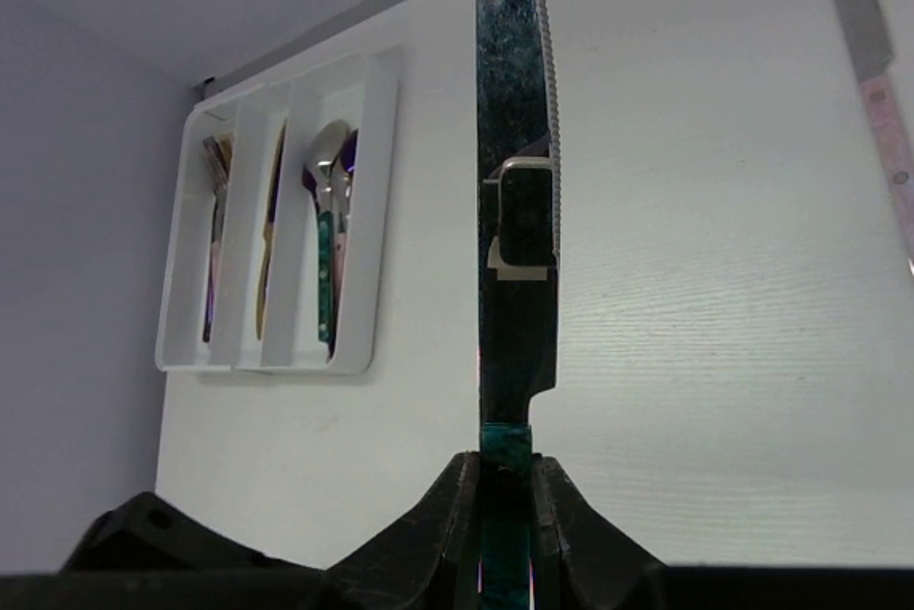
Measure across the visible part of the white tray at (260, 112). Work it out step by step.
True size ≈ 26.8 cm
Edges: (262, 370), (292, 77)
Size in the image = √((292 - 262)² + (370 - 77)²) = 295 px
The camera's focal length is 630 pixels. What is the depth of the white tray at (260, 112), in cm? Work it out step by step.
Depth = focal length · true size / size in the image = 630 · 26.8 / 295 = 57.2 cm
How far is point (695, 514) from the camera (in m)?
0.349
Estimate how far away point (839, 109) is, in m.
0.333
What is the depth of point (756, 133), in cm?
35.6
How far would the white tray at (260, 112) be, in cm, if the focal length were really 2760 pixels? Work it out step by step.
Depth = focal length · true size / size in the image = 2760 · 26.8 / 295 = 250.7 cm
